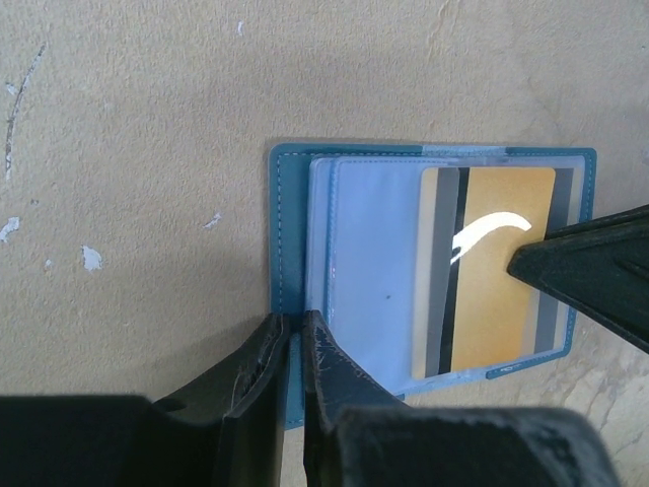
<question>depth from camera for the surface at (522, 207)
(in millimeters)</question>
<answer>178 millimeters</answer>
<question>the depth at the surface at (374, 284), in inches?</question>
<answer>6.3 inches</answer>
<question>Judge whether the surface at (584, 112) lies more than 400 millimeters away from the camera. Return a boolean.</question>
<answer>false</answer>
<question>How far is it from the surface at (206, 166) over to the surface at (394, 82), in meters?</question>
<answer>0.073 meters</answer>
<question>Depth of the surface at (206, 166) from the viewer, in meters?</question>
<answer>0.134 meters</answer>
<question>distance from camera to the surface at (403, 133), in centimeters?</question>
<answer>16.1 centimeters</answer>
